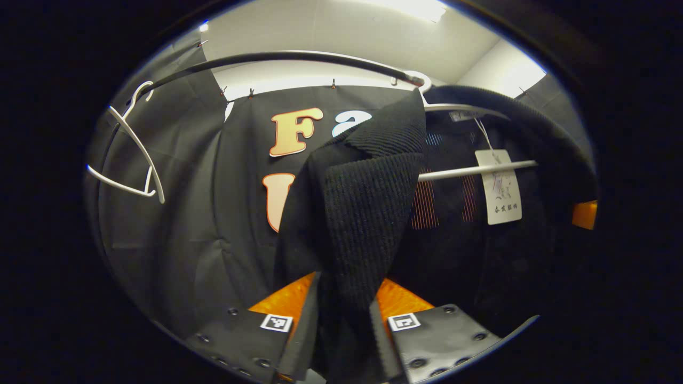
Prompt: Depth to pixel x=221, y=210, please. [inches] No need to be exact.
Response: 26

Prompt: Pixel x=294, y=93 and pixel x=265, y=189: which of them is farther from the lens?
Response: pixel x=294, y=93

Prompt: Pixel x=206, y=191 or pixel x=301, y=218, which one's closer?
Response: pixel x=301, y=218

Prompt: Check whether the distance from the camera to pixel x=428, y=116 is below 4 inches. Answer yes or no.
Response: No.

Prompt: Please compute the straight-line distance between pixel x=265, y=189 and pixel x=221, y=210. [inches] No need to be exact.
Response: 10

Prompt: Based on this photo, what's the distance between pixel x=301, y=218 and pixel x=407, y=311? [inches] No need to be exact.
Response: 6

Prompt: In this picture, how far from the camera is pixel x=407, y=311? [inches] No need to be exact.
Response: 3

